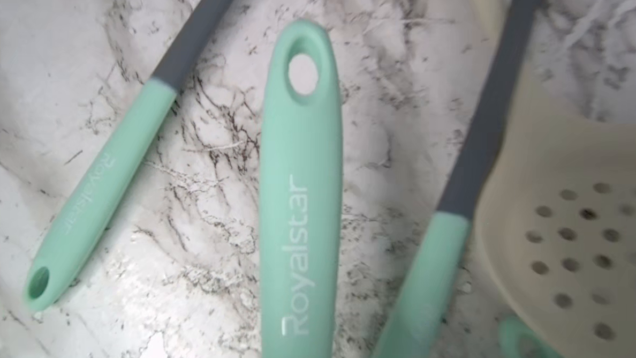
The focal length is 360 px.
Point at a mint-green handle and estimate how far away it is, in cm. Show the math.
Pixel: (72, 237)
Edges: (30, 308), (162, 82)
Apparent size = √((162 - 30)² + (308 - 82)²) = 262 px
Actual size ≈ 10.3 cm
Depth = focal length × actual size / apparent size = 360 × 10.3 / 262 = 14.2 cm
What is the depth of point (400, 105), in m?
0.16
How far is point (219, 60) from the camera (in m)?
0.17
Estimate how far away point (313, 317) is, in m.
0.08
